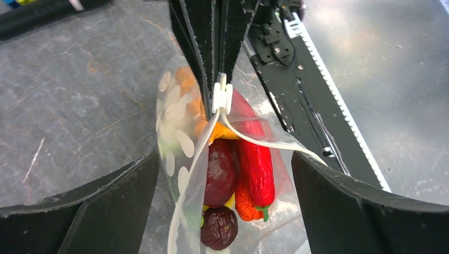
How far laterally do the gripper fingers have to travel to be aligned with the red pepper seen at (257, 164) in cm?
right: 3.3 cm
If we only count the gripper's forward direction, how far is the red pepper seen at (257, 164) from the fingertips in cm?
4.5 cm
